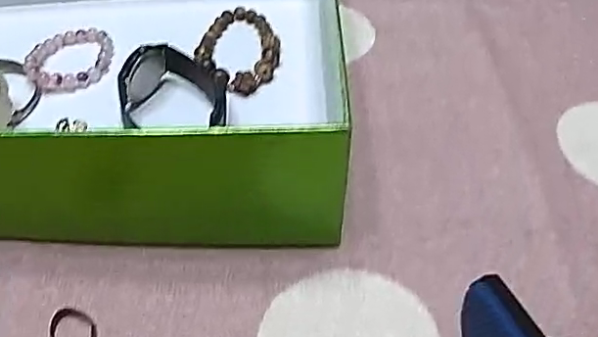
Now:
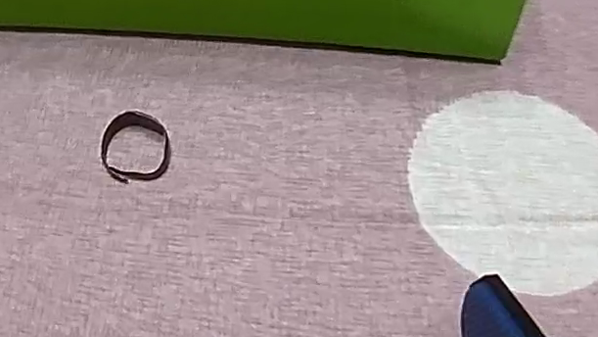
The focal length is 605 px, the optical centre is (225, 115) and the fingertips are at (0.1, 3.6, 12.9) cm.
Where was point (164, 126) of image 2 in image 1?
[91, 316]
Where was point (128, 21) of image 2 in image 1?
[66, 233]
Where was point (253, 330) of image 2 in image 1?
out of view
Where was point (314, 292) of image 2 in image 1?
out of view
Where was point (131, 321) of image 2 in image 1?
out of view
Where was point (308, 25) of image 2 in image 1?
[189, 236]
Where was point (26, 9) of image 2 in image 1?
out of view
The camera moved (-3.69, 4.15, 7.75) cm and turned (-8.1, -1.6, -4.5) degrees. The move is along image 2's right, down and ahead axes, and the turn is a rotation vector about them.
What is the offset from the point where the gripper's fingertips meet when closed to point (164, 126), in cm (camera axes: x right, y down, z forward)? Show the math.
Same point in image 1: (91, 316)
Lens distortion: too large to triangulate
Estimated depth: about 17.5 cm
Right of the camera = (x - centre x) * depth / focal length = (164 - 225) * 17.5 / 605 = -1.8 cm
Down from the camera = (y - centre y) * depth / focal length = (126 - 115) * 17.5 / 605 = 0.3 cm
Offset = (right, down, depth) - fingertips = (-1.8, 0.3, 17.5) - (0.1, 3.6, 12.9) = (-1.9, -3.3, 4.6) cm
Between the fingers? no
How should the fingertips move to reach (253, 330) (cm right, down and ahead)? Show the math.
Same point in image 1: out of view, so can't triangulate
Estimated depth: about 13.6 cm
Right of the camera: about 0.7 cm
Down from the camera: about 5.1 cm
Offset = (right, down, depth) - fingertips = (0.7, 5.1, 13.6) - (0.1, 3.6, 12.9) = (0.6, 1.5, 0.7) cm
Between the fingers? maybe
